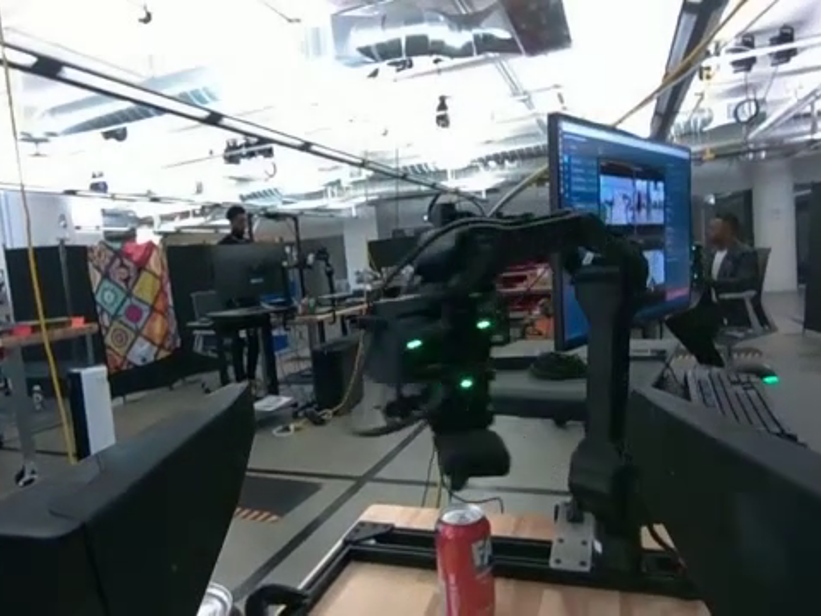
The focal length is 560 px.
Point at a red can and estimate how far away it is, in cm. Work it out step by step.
Location: (464, 548)
Endpoints: (437, 562), (489, 558)
Apparent size = sqrt((489 - 437)^2 + (562 - 558)^2) = 52 px
Real size ≈ 6.1 cm
Depth = focal length * real size / apparent size = 560 * 6.1 / 52 = 65.7 cm
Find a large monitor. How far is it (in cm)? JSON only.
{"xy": [620, 173], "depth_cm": 113.1}
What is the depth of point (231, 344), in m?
4.72
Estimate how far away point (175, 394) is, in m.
5.39
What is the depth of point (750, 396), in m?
1.08
